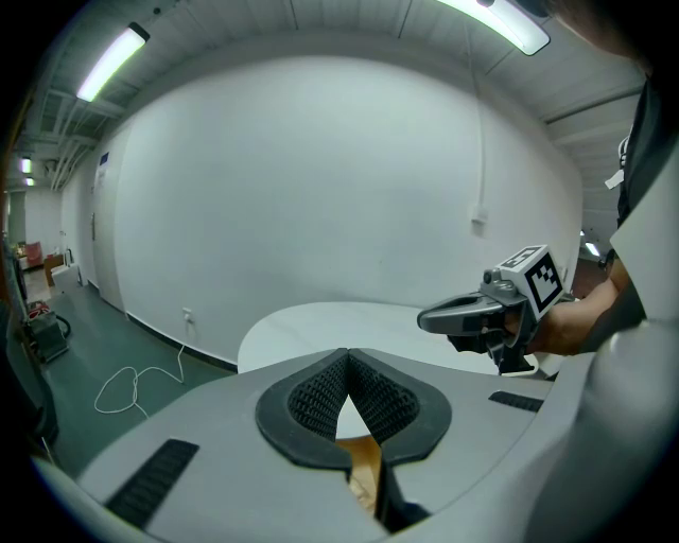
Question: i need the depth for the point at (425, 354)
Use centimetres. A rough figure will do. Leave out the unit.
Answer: 46

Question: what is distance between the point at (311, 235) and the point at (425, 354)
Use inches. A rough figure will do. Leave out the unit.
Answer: 27

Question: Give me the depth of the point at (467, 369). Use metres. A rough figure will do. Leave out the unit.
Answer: 0.39

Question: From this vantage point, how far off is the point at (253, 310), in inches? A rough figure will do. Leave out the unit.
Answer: 33

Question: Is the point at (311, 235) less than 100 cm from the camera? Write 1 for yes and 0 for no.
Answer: 1

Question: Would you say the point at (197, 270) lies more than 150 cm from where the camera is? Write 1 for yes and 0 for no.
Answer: 0

